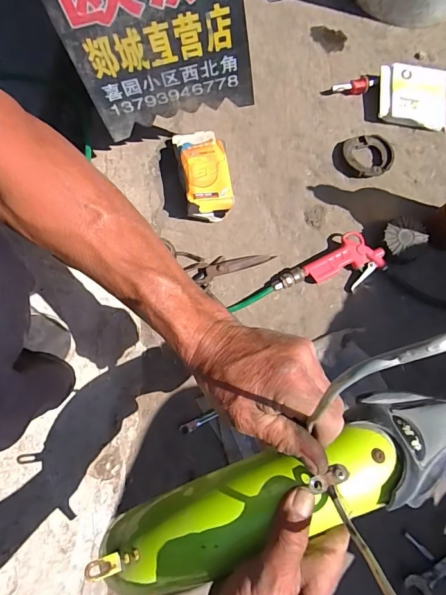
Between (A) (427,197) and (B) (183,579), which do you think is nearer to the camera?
(B) (183,579)

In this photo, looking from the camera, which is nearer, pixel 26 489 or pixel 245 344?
pixel 245 344

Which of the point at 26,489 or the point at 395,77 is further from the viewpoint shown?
the point at 395,77

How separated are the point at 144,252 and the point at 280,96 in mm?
571

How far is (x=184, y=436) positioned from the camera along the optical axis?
57.1 cm

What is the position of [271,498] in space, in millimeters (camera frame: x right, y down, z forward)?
(36, 150, 290)

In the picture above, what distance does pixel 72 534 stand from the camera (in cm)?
51.2

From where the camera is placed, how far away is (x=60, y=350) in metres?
0.492

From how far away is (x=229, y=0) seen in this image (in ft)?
1.378

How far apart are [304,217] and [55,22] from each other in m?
0.429

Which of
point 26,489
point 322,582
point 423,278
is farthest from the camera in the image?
point 423,278

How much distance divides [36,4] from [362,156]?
27.73 inches

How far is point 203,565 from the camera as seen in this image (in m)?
0.294

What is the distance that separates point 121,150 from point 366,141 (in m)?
0.433

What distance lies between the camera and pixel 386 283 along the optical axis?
2.064 ft

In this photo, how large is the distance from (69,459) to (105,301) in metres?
0.222

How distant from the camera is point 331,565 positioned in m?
0.261

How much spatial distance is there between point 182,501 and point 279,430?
4.20 inches

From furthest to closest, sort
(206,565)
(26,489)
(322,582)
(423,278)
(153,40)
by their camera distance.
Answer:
(423,278)
(26,489)
(153,40)
(206,565)
(322,582)

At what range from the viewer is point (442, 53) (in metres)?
0.770

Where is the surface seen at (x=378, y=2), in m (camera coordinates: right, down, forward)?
(0.295, -0.560, 0.736)

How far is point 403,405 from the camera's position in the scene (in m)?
0.325

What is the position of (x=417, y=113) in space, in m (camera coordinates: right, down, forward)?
(0.344, -0.325, 0.687)
